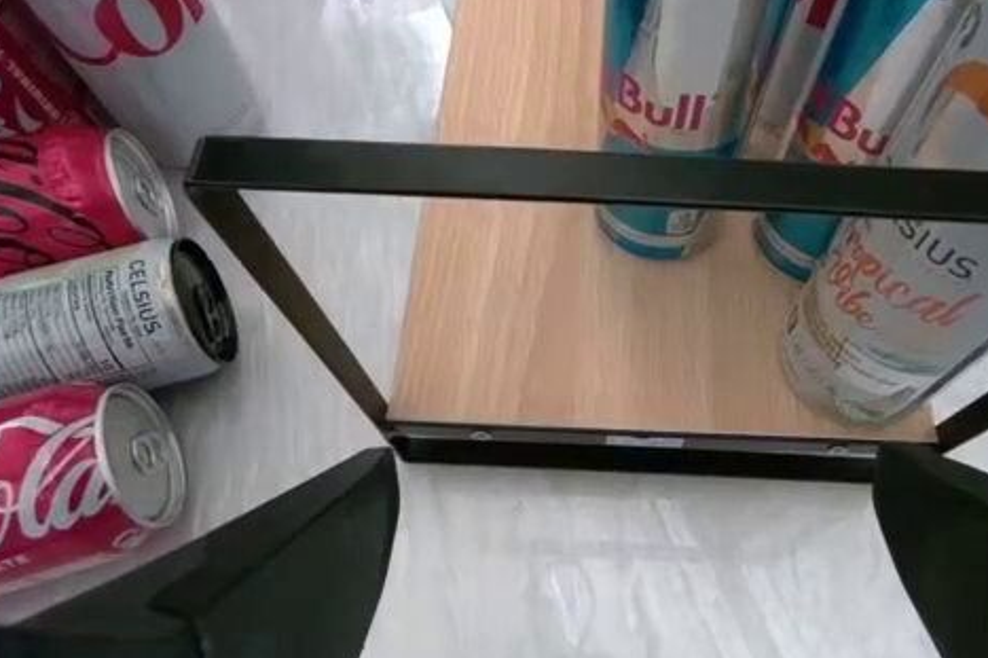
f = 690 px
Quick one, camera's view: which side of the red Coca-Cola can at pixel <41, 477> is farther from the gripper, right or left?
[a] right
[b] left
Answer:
[b] left
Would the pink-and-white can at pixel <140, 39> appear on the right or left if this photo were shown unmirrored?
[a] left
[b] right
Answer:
[a] left
